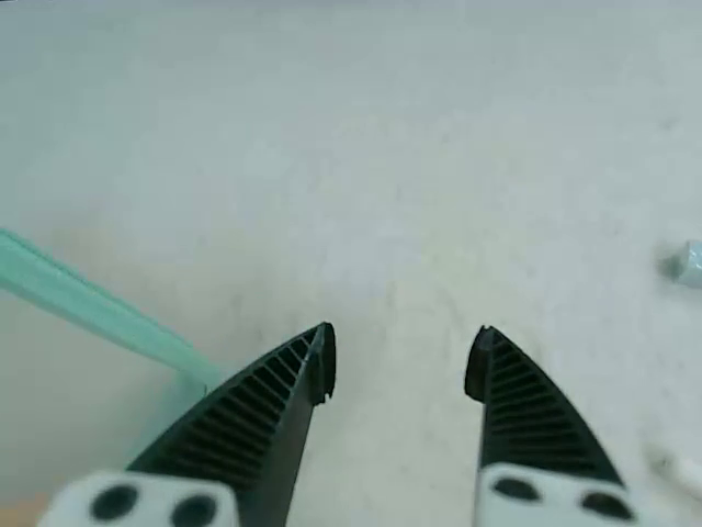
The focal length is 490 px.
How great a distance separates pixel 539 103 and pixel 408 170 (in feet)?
0.28

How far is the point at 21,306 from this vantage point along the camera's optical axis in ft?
0.99

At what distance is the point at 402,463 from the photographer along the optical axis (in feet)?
0.72

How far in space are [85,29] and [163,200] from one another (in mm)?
216

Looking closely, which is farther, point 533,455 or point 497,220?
point 497,220

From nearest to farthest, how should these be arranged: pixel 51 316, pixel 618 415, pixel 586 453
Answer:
pixel 586 453 → pixel 618 415 → pixel 51 316

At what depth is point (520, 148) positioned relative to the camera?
281 millimetres

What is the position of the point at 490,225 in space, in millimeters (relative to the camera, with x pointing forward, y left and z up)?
(263, -68, 20)

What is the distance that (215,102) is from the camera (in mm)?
346

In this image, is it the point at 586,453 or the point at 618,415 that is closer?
the point at 586,453

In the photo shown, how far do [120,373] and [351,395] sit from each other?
0.13 metres

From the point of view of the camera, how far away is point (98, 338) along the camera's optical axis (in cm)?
27.9

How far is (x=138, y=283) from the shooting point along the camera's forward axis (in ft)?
0.95

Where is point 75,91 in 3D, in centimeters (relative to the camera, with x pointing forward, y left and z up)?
(38.3, 22.1, 13.3)

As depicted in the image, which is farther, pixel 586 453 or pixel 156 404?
pixel 156 404

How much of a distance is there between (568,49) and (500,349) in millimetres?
260

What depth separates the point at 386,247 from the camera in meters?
0.27

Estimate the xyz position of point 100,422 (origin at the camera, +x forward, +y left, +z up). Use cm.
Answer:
(25.6, 13.5, -8.2)

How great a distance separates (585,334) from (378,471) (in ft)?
0.37

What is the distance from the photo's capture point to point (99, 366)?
0.890 ft

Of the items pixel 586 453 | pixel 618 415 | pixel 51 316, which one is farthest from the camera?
pixel 51 316

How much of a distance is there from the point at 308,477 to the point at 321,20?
305 millimetres

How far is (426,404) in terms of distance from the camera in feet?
0.75
